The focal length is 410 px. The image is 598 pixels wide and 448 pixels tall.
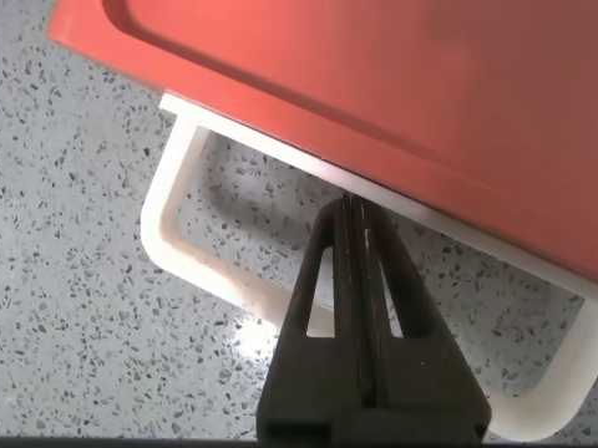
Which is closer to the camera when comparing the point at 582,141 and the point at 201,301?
the point at 582,141

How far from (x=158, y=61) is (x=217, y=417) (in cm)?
15.3

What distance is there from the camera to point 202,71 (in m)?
0.092

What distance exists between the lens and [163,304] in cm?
18.4

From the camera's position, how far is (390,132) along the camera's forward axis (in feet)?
0.286

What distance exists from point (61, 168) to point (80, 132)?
19 mm

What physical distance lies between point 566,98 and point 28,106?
0.214m

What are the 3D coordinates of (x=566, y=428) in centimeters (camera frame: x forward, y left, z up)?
(15.5, -10.8, -8.3)

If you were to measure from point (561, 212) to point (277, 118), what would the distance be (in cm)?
6.4

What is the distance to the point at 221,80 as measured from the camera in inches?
3.62

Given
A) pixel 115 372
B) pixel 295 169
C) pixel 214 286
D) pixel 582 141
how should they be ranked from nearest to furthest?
pixel 582 141 < pixel 214 286 < pixel 295 169 < pixel 115 372

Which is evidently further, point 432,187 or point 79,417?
point 79,417

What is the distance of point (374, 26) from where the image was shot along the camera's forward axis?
0.087 metres

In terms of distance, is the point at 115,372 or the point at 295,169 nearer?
the point at 295,169

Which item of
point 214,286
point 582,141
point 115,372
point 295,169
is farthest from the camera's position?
point 115,372

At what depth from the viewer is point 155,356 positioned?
186 millimetres

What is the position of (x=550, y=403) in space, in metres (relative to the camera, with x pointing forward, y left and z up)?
(0.114, -0.074, -0.053)

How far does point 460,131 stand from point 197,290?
0.440ft

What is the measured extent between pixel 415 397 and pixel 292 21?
0.080m

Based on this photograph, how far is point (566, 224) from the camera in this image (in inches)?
3.18

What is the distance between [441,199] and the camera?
0.085 meters

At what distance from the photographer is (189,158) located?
136mm

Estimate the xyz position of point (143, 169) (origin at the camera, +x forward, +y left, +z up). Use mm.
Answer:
(183, 68, 24)
